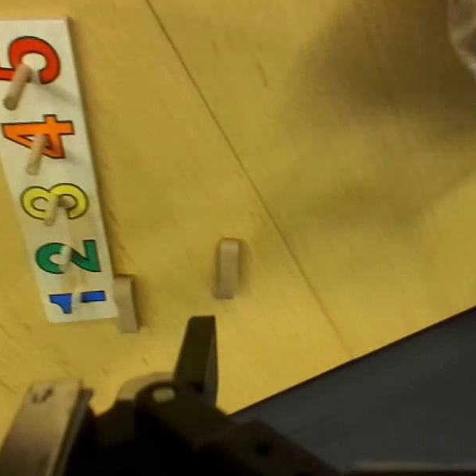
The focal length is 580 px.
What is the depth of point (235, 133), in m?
0.38
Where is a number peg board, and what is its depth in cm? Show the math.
Position in the image: (40, 130)
Endpoints: (5, 175), (91, 159)
Span in pixels = sqrt((91 - 5)^2 + (175 - 159)^2) = 87 px
Actual span: about 5.3 cm
Distance from the camera = focal length * actual span / span in pixels = 580 * 5.3 / 87 = 35.3 cm
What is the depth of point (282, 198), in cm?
41.0
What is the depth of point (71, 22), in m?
0.32
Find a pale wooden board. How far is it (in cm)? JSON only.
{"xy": [417, 202], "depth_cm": 43.2}
